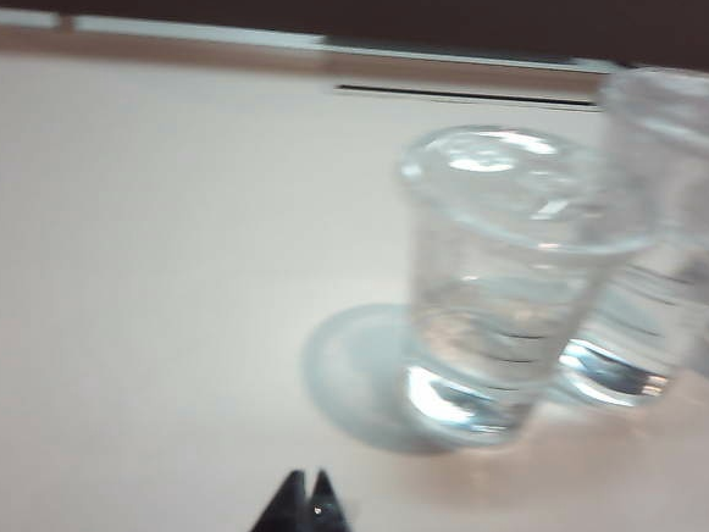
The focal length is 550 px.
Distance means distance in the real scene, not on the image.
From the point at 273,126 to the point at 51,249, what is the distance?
0.245 m

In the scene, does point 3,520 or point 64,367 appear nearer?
point 3,520

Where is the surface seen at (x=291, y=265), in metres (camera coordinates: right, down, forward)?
(-0.040, 0.000, 0.353)

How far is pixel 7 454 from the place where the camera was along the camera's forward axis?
230 mm

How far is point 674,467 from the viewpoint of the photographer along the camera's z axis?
258 mm

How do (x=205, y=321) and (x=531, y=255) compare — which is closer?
(x=531, y=255)

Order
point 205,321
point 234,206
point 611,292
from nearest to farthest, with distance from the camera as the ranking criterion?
point 611,292
point 205,321
point 234,206

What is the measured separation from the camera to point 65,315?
0.297 metres

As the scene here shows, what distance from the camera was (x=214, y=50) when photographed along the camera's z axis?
0.684 metres

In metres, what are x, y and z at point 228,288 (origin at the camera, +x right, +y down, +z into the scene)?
(-0.074, 0.013, 0.329)

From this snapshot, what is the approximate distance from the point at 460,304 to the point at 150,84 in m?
0.484

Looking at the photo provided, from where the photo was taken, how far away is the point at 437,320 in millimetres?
223

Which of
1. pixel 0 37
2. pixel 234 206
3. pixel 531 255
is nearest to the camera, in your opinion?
pixel 531 255

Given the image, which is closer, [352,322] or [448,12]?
[352,322]

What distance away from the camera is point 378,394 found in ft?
0.904

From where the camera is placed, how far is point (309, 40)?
2.371 feet

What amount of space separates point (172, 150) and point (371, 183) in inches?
6.57

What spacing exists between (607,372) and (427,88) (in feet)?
1.515

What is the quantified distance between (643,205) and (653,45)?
0.701m

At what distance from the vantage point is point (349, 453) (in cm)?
24.7

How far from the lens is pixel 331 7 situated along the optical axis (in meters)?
0.696

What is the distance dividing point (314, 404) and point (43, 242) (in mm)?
207

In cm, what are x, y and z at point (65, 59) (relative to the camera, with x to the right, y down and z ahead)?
(-30.9, -22.1, 60.3)
